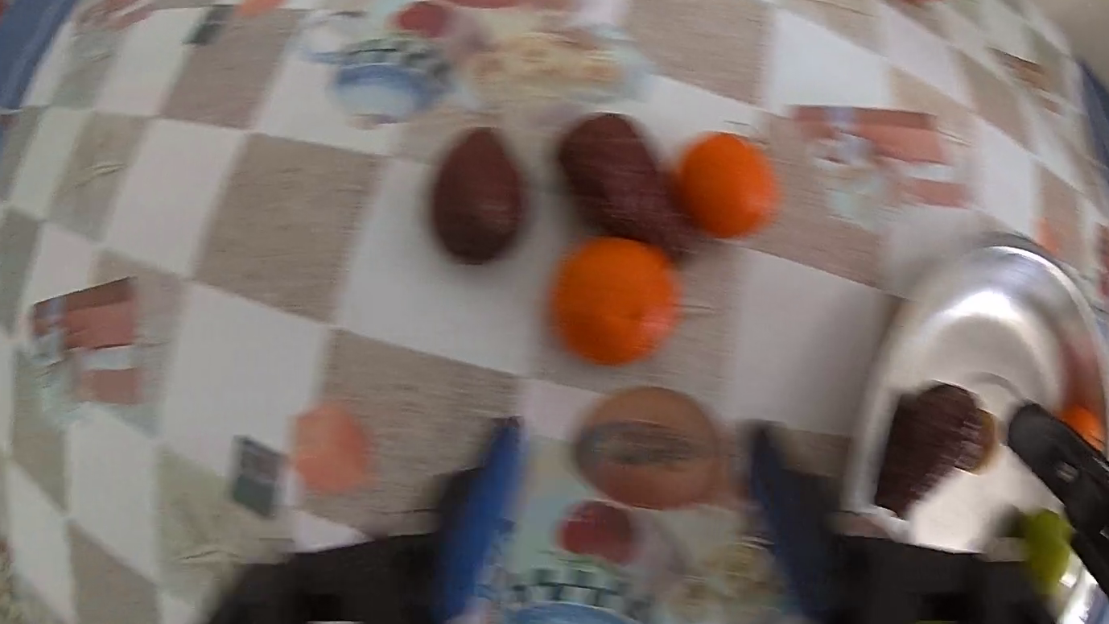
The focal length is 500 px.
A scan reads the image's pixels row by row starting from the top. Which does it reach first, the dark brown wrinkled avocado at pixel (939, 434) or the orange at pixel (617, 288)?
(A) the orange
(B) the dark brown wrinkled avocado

(A) the orange

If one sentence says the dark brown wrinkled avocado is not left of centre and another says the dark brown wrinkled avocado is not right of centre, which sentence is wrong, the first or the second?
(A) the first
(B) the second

(B) the second

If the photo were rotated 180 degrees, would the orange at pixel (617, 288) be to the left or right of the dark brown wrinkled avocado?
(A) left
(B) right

(B) right

